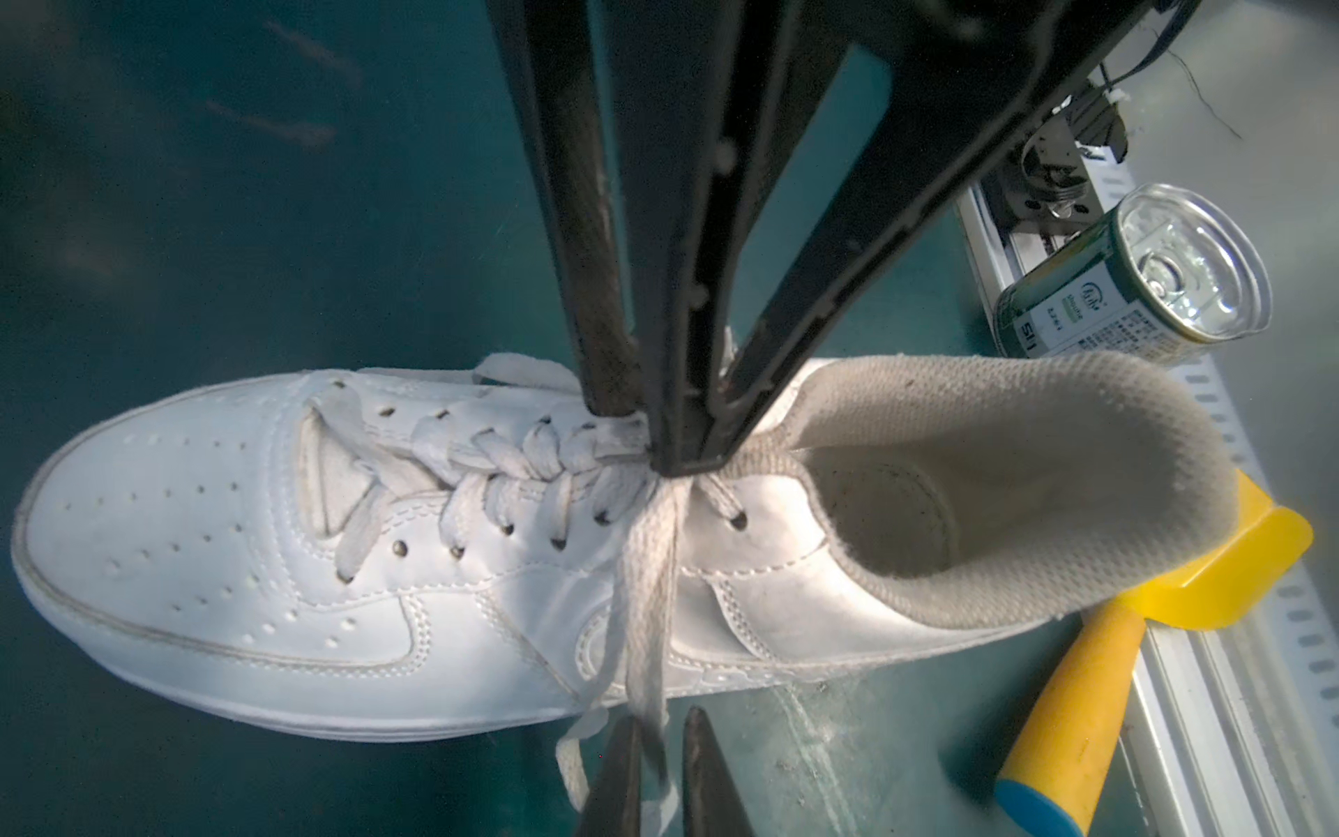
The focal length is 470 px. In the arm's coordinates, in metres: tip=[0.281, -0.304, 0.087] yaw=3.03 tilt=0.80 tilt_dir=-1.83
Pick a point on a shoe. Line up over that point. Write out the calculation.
Shoe: pixel (374, 553)
Spot straight below the gripper: (657, 734)
Error right in the image ≈ -0.063 m
Error up in the image ≈ 0.033 m
Image right, in the arm's axes = (cos(yaw), sin(yaw)) = (cos(3.03), sin(3.03)) = (-0.994, 0.111)
Image up, in the arm's axes = (-sin(yaw), cos(yaw)) = (-0.111, -0.994)
Move = error right · image right + error up · image up = -0.063 · (-0.994, 0.111) + 0.033 · (-0.111, -0.994) = (0.059, -0.040) m
Target = tip + move = (0.281, -0.304) + (0.059, -0.040) = (0.340, -0.344) m
Distance to move = √(0.059² + (-0.040)²) = 0.071 m
Lined up already (within 0.02 m)? 0.071 ≥ 0.02, so no
